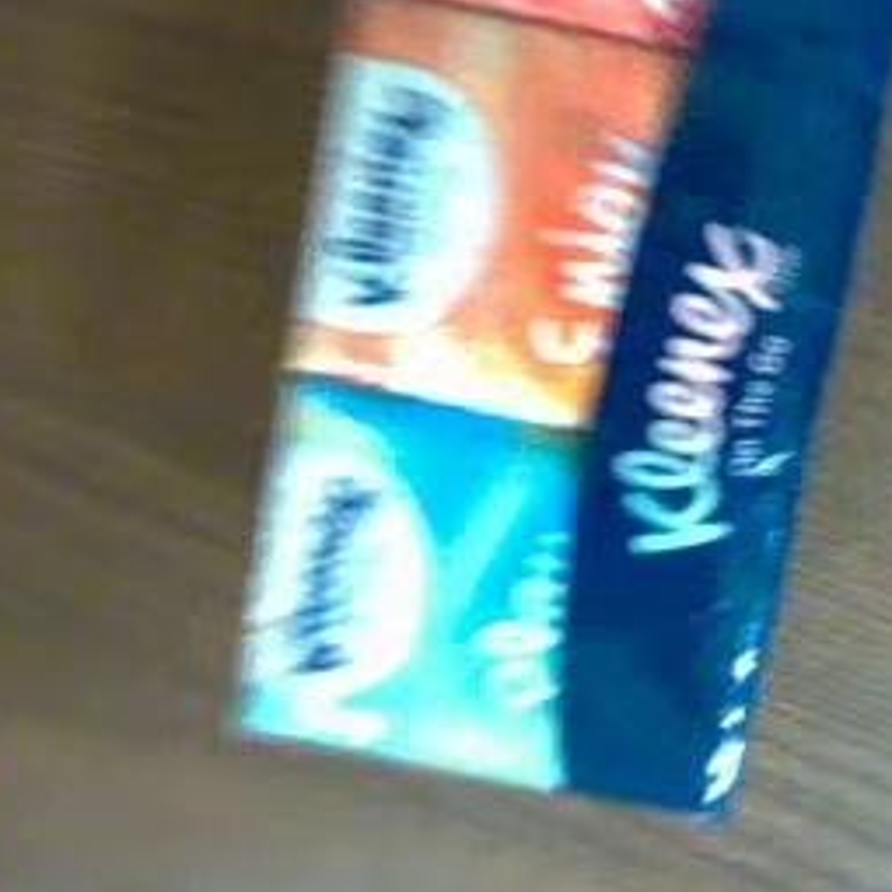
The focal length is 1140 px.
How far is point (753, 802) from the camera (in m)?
0.219
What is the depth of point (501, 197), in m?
0.153
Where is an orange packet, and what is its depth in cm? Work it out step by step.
Position in the image: (494, 117)
Opposite edges: (433, 400), (517, 21)
Apparent size = √((517 − 433)² + (400 − 21)²) = 388 px
Physical size ≈ 5.2 cm
Distance from the camera = focal length × physical size / apparent size = 1140 × 5.2 / 388 = 15.3 cm
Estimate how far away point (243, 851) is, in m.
0.229
